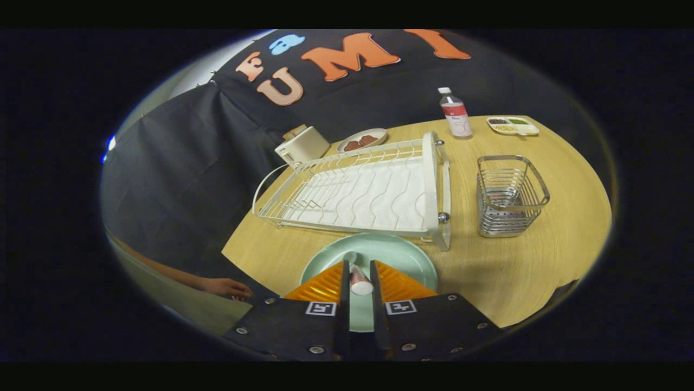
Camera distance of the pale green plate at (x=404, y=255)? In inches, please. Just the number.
9.5
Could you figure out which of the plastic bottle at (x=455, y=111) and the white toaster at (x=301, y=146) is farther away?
white toaster
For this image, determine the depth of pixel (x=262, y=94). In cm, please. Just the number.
69.5
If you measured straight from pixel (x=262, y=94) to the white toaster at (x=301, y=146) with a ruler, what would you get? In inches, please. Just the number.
20.8
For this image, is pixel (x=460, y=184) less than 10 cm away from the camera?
No
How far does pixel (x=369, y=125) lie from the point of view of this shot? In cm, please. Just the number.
68.8
